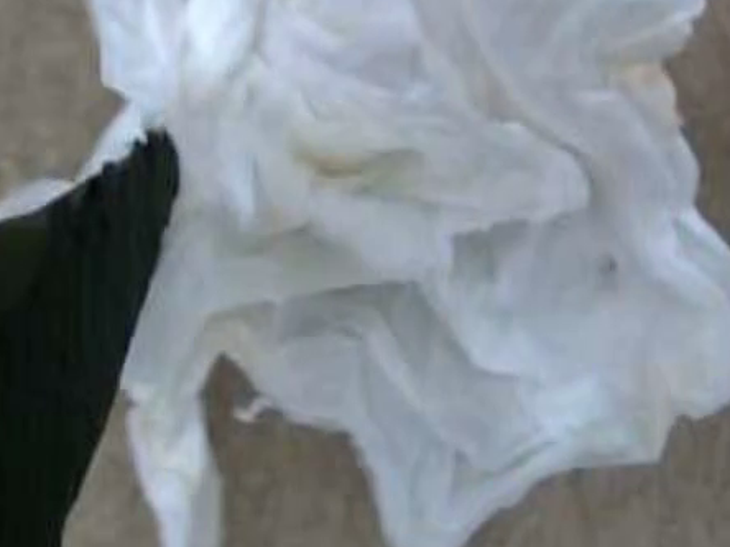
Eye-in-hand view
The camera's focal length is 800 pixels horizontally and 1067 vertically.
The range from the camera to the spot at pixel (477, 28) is 108 mm.
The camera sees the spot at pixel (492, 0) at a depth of 107 mm.
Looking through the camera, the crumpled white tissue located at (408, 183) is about 111 mm away.
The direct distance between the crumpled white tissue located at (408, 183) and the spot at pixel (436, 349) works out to 19 mm.
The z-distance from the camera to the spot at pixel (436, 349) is 115 mm.
